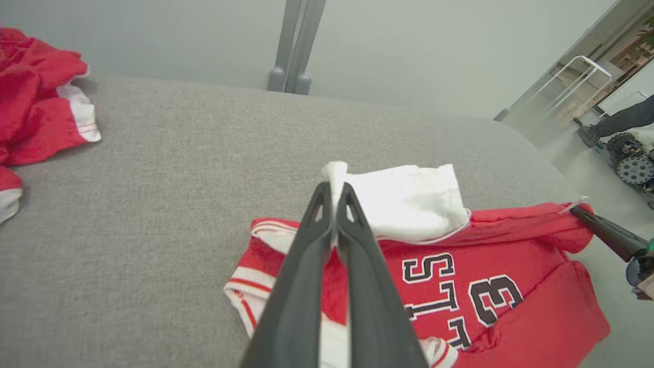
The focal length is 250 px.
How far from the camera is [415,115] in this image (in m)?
0.457

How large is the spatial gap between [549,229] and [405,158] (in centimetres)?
19.7

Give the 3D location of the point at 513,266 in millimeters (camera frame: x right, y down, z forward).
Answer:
(220, 107, 286)

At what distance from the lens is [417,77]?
775mm

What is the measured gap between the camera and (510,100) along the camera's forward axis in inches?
39.58

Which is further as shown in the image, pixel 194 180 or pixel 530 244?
pixel 530 244

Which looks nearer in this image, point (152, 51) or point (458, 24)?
point (152, 51)

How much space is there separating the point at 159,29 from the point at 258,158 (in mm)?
445

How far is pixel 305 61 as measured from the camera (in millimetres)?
629

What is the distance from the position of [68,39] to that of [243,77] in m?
0.338

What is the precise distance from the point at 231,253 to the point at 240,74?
1.779 ft

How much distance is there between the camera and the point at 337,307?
0.628 ft

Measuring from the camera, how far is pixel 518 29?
72.6 cm

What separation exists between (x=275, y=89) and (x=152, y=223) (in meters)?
0.546

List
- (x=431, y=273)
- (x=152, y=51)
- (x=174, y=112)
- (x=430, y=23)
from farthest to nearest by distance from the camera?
(x=430, y=23) > (x=152, y=51) > (x=174, y=112) > (x=431, y=273)

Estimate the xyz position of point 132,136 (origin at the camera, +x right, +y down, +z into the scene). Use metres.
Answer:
(-0.185, -0.038, 0.232)

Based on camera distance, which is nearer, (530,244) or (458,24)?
(530,244)

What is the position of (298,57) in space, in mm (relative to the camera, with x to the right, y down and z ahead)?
(-70, -294, 616)

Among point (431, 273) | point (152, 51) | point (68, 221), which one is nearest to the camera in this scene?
point (68, 221)

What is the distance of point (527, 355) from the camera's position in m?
0.218

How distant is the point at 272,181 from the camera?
9.77 inches

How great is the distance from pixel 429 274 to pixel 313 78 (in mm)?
578

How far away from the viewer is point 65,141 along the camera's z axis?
194mm
